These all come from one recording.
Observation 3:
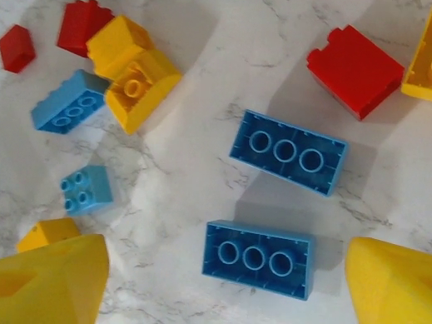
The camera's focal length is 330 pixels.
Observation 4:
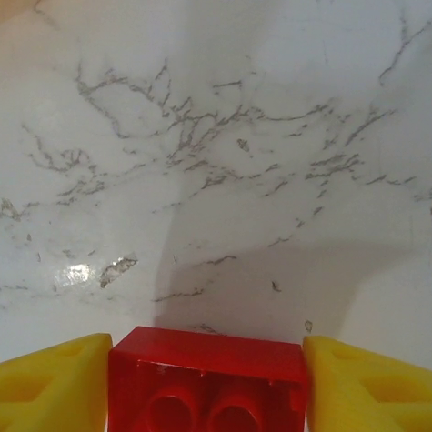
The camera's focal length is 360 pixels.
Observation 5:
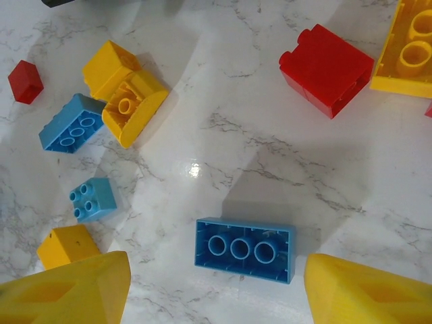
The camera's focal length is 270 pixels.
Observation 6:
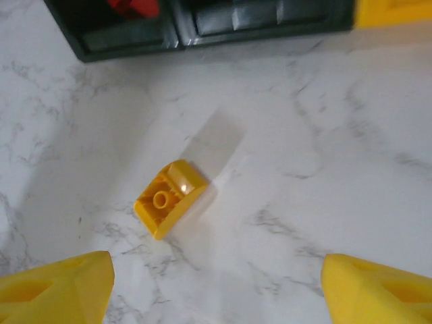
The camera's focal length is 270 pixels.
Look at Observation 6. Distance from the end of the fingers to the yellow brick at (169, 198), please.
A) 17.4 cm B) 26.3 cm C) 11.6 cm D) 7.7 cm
C) 11.6 cm
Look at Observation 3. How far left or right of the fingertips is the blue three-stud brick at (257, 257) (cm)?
Right: 1.8 cm.
